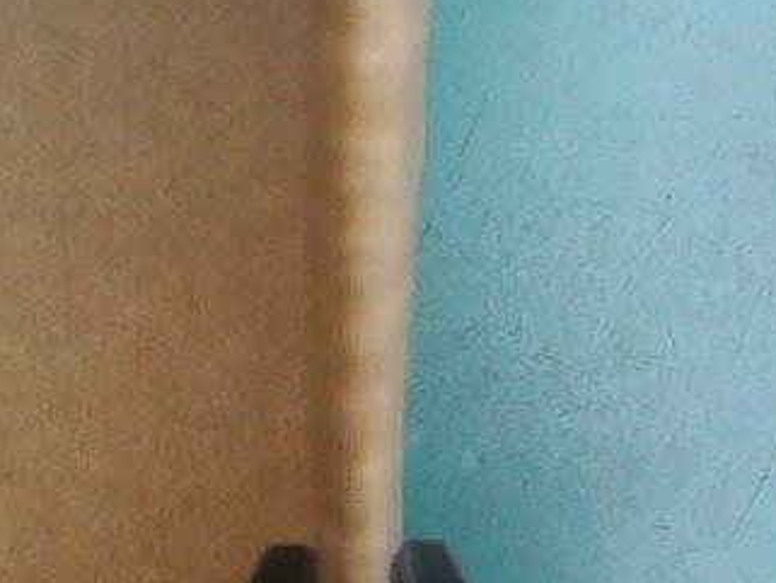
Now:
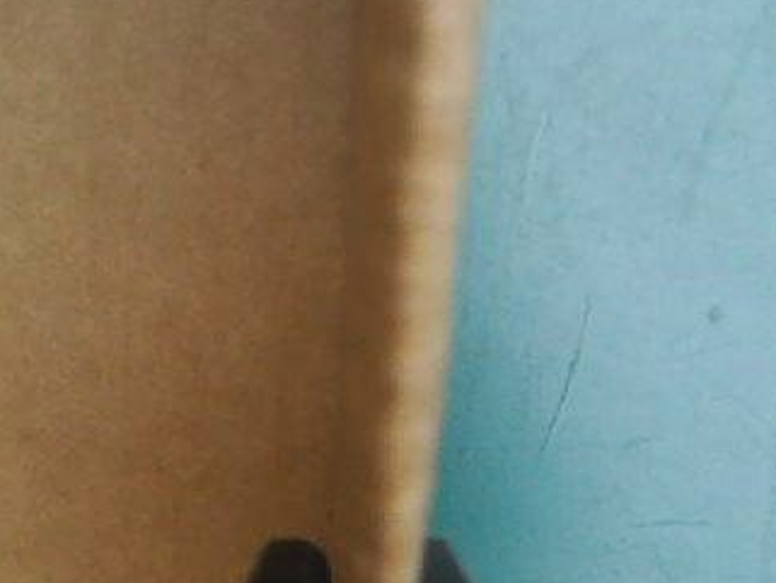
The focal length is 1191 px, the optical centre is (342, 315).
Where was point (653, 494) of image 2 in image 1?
out of view
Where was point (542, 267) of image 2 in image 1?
[746, 401]
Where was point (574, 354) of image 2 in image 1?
[762, 470]
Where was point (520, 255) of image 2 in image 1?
[730, 389]
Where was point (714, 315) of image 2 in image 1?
out of view
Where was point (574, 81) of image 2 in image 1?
out of view
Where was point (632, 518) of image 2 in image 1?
out of view
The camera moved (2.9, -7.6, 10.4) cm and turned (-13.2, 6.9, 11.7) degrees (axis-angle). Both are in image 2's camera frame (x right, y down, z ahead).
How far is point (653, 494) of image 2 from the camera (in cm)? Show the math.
Same point in image 1: out of view, so can't triangulate
Depth ≈ 30.3 cm
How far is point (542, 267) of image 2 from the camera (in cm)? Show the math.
Same point in image 1: (746, 401)
Lens distortion: small
Without the rotation = (746, 401) rotated by (13.2, -6.9, -11.7) degrees = (578, 60)
Parallax in y = 60 - 267 = -207 px
Pixels from centre = 60 - 315 = -255 px
Depth = (focal length × move down - pixels from centre × move ahead) / parallax = (1191 × (-7.6) - (-255) × 10.4) / (-207) = (-9051.6 - (-2652)) / (-207) = -6399.6 / (-207) = 30.9 cm
